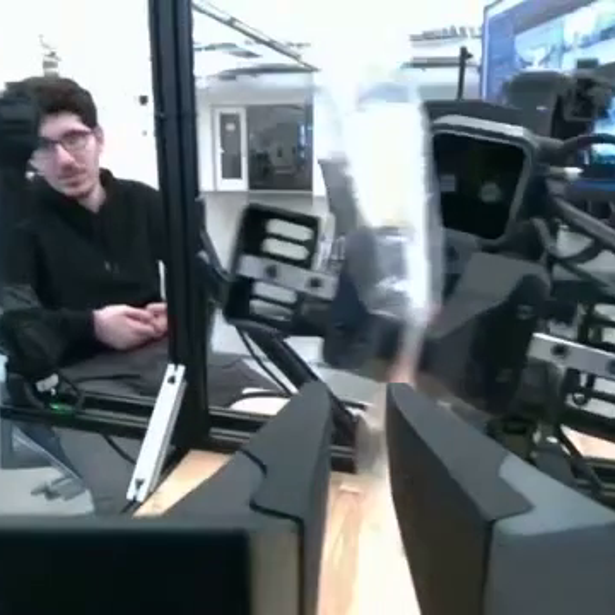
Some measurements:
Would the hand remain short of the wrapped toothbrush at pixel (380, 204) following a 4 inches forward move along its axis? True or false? False
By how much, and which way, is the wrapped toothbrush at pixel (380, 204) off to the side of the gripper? The lateral offset of the wrapped toothbrush at pixel (380, 204) from the gripper fingertips is 0.3 inches right.
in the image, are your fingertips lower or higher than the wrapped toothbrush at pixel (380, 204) The fingertips are lower in the image.
